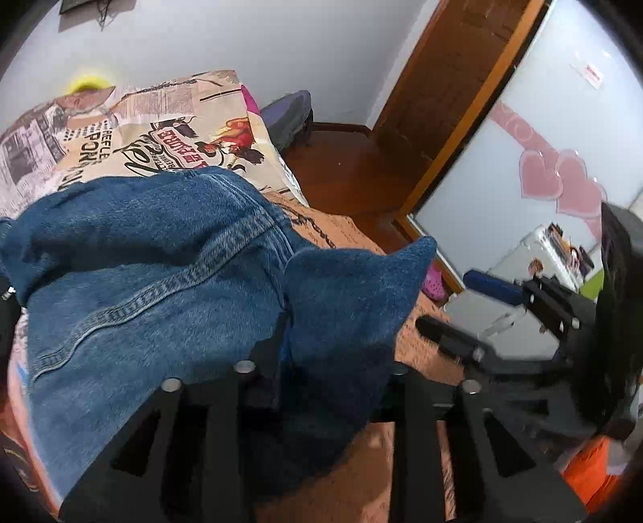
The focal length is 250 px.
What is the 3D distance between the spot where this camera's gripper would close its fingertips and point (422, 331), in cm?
6.4

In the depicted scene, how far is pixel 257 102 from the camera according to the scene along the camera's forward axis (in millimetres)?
1284

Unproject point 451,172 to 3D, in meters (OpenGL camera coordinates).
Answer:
(0.596, 0.402, -0.980)

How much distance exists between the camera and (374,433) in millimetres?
140

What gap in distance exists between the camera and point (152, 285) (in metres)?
0.120

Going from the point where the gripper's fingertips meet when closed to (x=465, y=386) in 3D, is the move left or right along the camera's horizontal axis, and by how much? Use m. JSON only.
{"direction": "right", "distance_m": 0.048}

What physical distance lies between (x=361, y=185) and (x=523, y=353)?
123.6 centimetres

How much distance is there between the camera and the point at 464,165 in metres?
0.915

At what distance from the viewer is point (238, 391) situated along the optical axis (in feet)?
0.216

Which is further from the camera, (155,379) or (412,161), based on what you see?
(412,161)

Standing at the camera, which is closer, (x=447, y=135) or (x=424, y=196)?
(x=424, y=196)

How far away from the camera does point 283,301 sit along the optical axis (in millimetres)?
131

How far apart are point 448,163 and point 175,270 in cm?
114.4

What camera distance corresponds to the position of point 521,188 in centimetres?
72.5

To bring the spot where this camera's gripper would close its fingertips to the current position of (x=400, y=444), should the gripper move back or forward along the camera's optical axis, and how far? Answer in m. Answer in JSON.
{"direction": "back", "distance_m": 0.080}

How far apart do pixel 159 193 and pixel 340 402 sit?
0.145 meters

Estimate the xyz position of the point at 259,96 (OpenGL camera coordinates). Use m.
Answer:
(-0.389, 1.006, -1.256)

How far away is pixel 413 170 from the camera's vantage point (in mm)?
1731

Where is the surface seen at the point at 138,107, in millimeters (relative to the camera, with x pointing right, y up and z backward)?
(-409, 337, -352)

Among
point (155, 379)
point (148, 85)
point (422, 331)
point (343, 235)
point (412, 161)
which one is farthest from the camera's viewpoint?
point (412, 161)

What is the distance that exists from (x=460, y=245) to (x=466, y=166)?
14.72 inches

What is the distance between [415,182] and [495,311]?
4.351ft

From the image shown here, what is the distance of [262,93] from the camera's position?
4.084 ft

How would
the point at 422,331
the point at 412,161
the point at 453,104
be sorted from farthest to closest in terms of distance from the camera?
the point at 412,161, the point at 453,104, the point at 422,331

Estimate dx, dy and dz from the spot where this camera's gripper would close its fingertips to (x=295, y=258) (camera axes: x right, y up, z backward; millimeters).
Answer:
(-15, 35, -6)

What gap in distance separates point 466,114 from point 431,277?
0.760 m

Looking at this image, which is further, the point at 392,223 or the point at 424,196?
the point at 392,223
